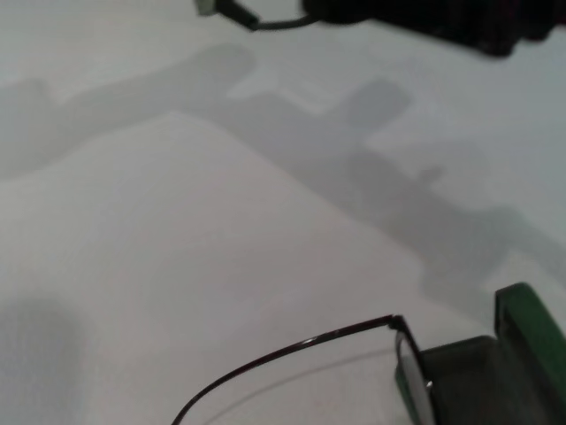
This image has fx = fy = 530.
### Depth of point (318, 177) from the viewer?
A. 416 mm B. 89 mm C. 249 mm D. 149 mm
A.

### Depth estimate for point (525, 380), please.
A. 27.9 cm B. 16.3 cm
A.

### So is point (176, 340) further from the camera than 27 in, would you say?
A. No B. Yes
A.

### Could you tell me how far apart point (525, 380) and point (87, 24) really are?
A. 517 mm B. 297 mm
A.

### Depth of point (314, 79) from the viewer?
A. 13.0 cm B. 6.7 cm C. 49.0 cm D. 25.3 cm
C.

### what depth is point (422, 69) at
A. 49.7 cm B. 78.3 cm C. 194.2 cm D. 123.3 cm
A.

